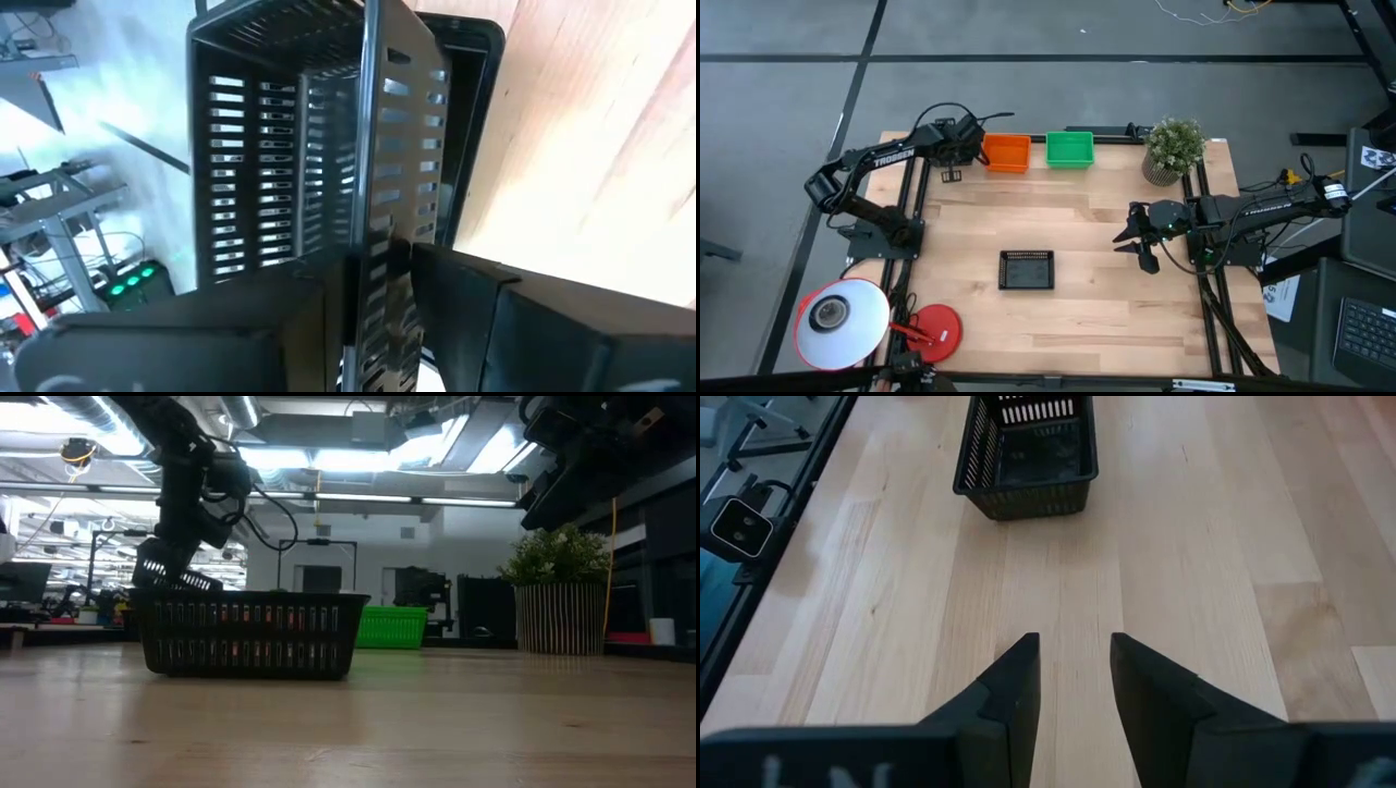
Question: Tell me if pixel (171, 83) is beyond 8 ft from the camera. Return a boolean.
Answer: False

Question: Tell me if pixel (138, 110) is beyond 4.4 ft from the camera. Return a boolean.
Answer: True

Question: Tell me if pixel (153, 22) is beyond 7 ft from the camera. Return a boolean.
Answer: False

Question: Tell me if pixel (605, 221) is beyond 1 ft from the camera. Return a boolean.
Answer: False

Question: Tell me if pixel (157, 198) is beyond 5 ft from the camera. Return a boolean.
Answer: True

